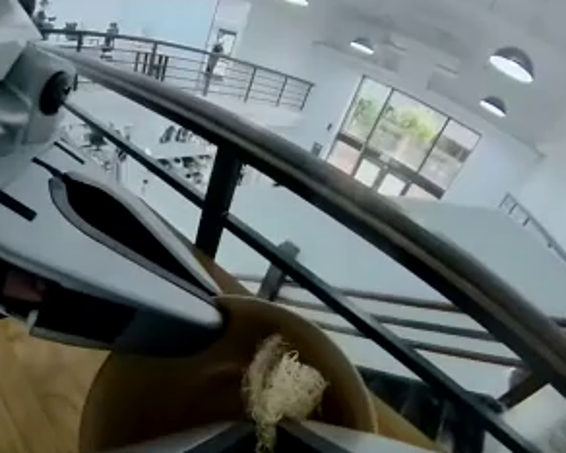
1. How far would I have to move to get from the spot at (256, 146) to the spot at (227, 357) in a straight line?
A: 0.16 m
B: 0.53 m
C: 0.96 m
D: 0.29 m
B
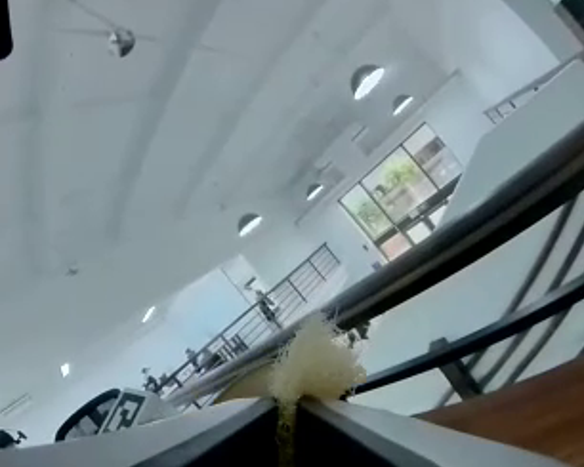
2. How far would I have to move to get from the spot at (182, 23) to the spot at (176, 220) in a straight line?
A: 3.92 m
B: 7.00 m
A
